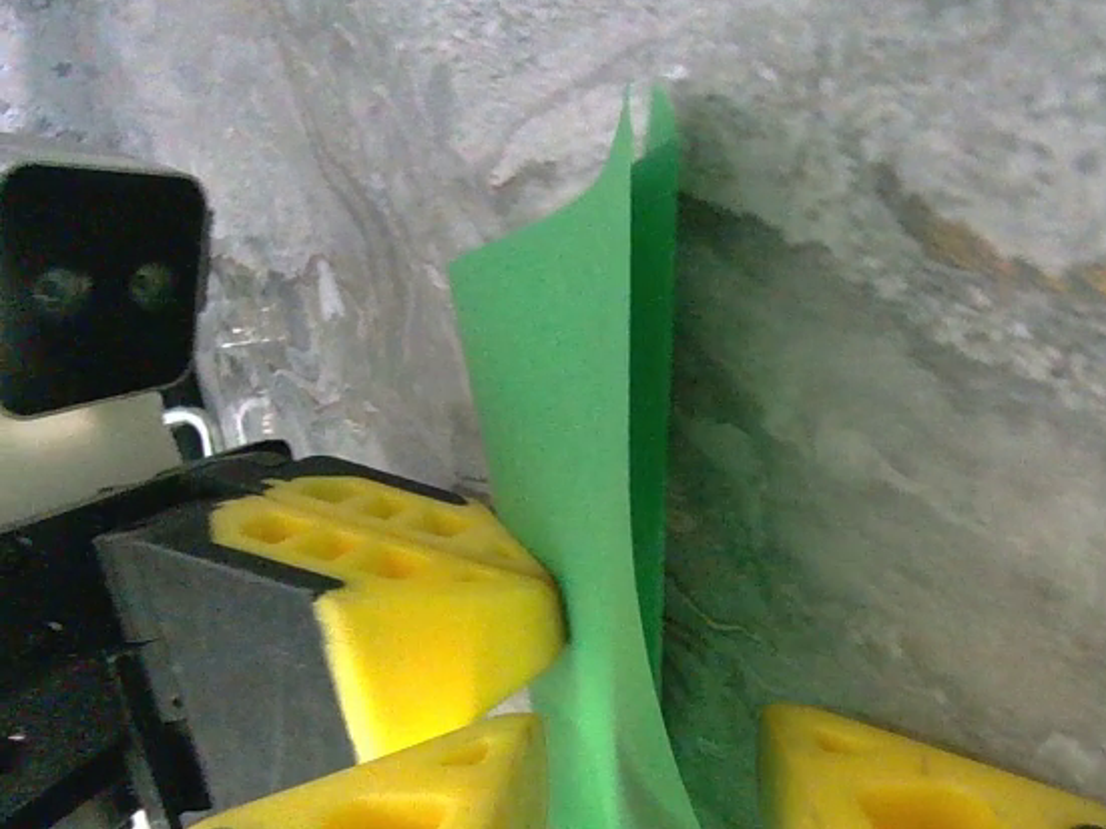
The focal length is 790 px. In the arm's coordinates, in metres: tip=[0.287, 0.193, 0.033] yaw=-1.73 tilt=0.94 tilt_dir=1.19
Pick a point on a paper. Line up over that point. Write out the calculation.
Paper: pixel (583, 408)
Where the gripper would land: (776, 686)
Error right in the image ≈ -0.035 m
Error up in the image ≈ 0.033 m
Image right, in the arm's axes = (cos(yaw), sin(yaw)) = (cos(-1.73), sin(-1.73)) = (-0.159, -0.987)
Image up, in the arm's axes = (-sin(yaw), cos(yaw)) = (0.987, -0.159)
Move = error right · image right + error up · image up = -0.035 · (-0.159, -0.987) + 0.033 · (0.987, -0.159) = (0.038, 0.029) m
New position = tip + move = (0.287, 0.193) + (0.038, 0.029) = (0.325, 0.222) m
Length of the move = √(0.038² + 0.029²) = 0.048 m
Already lined up (within 0.02 m)? 0.048 ≥ 0.02, so no
